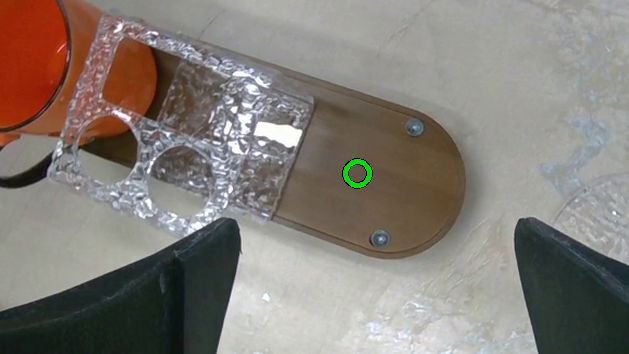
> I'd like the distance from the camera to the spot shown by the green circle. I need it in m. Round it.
That's 0.31 metres.
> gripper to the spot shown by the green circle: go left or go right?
I'd say left.
